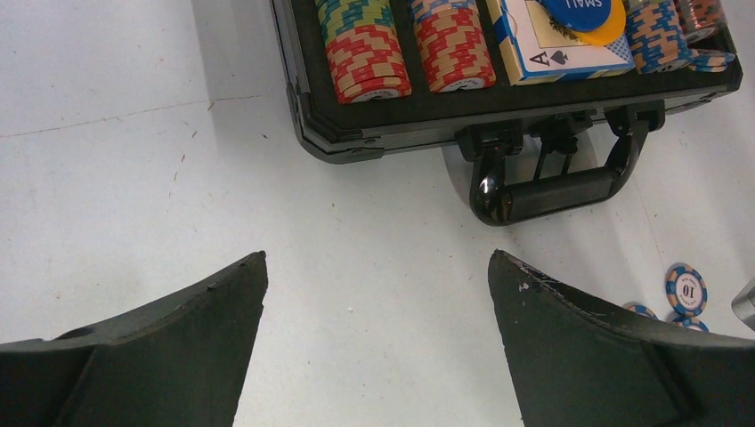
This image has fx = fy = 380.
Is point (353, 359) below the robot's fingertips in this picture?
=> yes
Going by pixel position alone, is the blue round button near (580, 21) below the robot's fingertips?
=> no
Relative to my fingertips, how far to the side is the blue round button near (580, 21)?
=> right 0.121 meters
